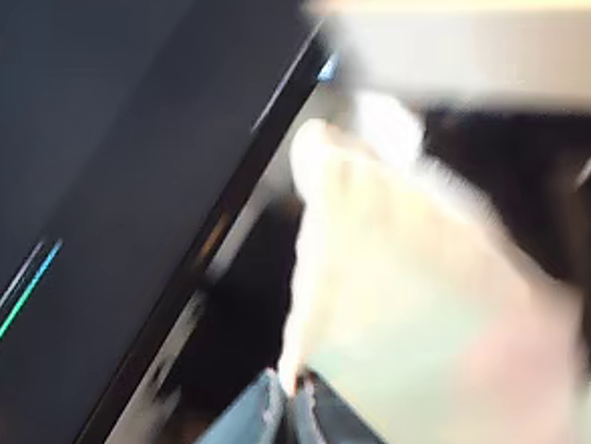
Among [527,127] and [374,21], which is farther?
[527,127]

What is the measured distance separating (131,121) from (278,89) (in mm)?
107

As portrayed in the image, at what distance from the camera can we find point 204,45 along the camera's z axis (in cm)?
56.8

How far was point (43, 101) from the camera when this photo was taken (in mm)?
513

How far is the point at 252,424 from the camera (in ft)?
0.370

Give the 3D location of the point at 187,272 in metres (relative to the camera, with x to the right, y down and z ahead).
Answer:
(-0.067, 0.031, 0.567)

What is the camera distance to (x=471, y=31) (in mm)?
159

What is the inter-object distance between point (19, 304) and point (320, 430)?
16.92 inches

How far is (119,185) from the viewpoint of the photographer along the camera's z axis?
0.540m

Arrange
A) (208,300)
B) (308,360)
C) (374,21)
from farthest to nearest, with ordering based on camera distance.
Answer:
(208,300) → (374,21) → (308,360)

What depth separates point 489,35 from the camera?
0.158 metres

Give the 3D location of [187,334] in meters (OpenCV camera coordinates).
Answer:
(-0.085, 0.089, 0.717)

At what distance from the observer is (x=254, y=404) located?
0.391ft

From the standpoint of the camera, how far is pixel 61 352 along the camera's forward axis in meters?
0.523

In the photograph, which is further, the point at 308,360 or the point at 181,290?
the point at 181,290

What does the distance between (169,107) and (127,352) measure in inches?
5.97

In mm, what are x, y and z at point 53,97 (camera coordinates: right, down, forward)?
(-139, -72, 516)

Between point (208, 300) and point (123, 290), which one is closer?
point (123, 290)

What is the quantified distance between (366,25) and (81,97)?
0.384 metres

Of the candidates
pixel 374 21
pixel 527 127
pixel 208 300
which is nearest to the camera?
pixel 374 21

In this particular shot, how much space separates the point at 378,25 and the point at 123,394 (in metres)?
0.422

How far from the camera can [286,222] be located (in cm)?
71.8

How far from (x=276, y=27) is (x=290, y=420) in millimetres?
503
